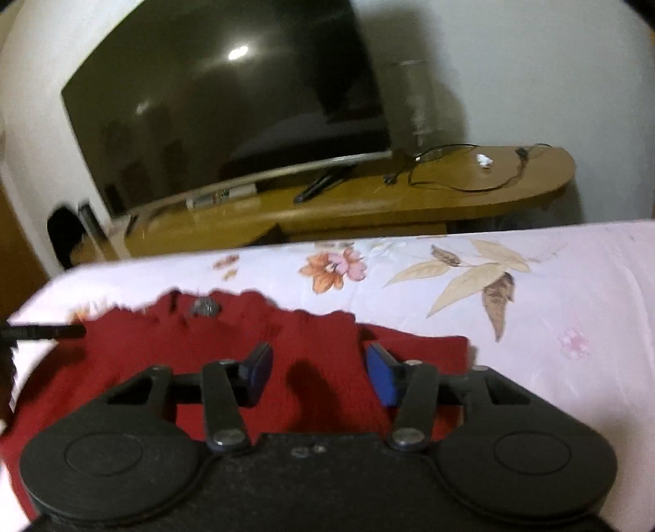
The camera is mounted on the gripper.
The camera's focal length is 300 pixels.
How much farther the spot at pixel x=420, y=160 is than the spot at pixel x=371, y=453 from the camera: sixty-nine centimetres.
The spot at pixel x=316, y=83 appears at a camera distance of sixty centimetres.
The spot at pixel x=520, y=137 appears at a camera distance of seventy-one centimetres.
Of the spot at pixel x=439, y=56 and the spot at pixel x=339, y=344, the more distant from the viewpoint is the spot at pixel x=439, y=56.
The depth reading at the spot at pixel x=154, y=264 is forty-three centimetres.
